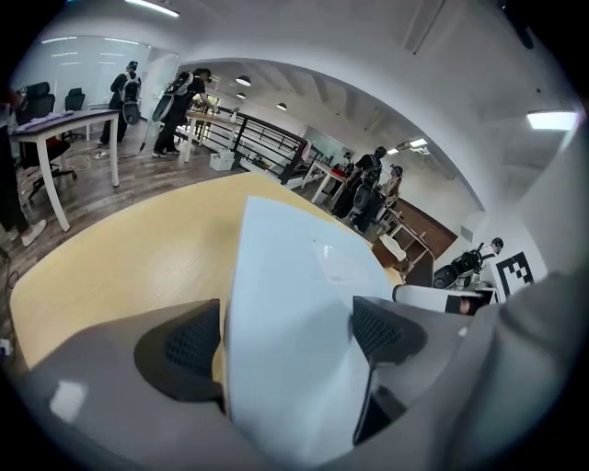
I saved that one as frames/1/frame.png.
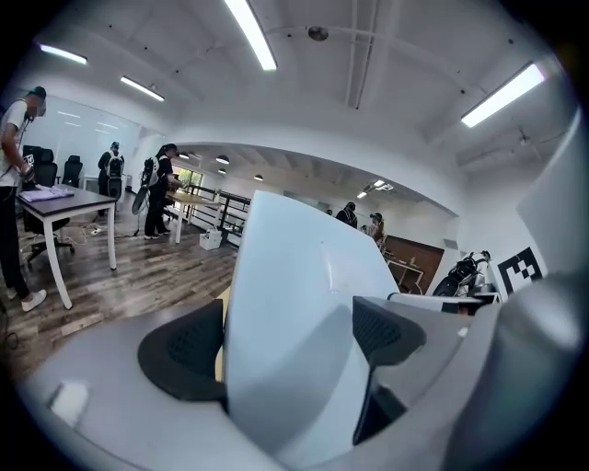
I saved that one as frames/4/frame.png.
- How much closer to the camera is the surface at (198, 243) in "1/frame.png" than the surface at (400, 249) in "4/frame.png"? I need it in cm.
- 416.7cm
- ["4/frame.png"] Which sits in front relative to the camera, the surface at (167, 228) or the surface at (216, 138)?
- The surface at (167, 228)
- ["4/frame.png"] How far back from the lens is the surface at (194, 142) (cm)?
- 303.5cm
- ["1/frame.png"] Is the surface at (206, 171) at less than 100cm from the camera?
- No
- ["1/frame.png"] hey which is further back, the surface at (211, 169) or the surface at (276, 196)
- The surface at (211, 169)
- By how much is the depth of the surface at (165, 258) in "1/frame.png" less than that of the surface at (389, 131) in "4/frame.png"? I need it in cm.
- 191.3cm
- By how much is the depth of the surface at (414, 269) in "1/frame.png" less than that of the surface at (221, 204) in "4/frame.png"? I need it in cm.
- 163.7cm
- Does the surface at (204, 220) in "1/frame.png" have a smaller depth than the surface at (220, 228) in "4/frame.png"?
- Yes
